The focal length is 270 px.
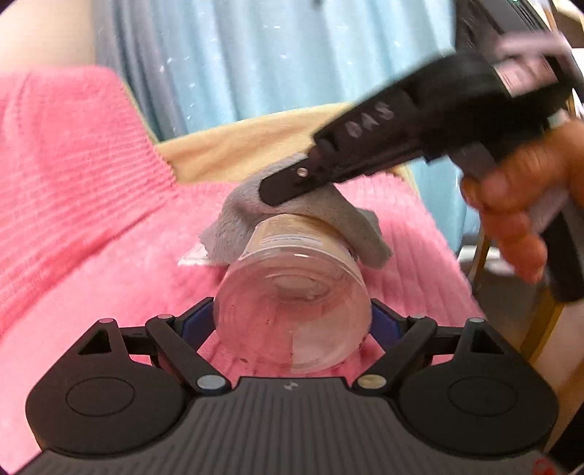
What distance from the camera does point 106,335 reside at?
7.6 centimetres

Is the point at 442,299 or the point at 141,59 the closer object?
the point at 442,299

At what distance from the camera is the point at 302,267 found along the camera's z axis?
0.12m

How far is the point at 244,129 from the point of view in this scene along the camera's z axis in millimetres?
622

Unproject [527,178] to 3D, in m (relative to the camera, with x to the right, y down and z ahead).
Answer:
(0.106, -0.028, 0.089)

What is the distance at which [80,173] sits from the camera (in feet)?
1.38

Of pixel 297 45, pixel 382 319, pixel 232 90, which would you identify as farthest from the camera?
pixel 232 90

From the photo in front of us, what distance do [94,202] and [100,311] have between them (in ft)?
0.98

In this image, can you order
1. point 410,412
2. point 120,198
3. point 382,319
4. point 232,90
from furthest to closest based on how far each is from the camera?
1. point 232,90
2. point 120,198
3. point 382,319
4. point 410,412

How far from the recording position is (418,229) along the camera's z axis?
0.31 meters

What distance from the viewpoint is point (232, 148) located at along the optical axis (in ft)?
2.15

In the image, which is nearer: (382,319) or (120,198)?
(382,319)

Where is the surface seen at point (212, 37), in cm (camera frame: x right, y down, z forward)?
(-27.3, -66.3, 67.7)

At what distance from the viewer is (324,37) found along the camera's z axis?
59.8 centimetres

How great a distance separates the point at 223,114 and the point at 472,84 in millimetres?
872

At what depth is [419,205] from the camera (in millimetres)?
378

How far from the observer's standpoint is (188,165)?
0.71 m

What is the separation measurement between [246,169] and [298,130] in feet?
0.56

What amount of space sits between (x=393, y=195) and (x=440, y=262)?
0.18 metres

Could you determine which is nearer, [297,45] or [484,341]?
[484,341]

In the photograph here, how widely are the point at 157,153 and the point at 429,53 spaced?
81.8 centimetres

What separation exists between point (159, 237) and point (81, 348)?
423 mm

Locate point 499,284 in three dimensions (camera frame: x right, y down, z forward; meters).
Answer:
(0.716, 0.154, 0.758)
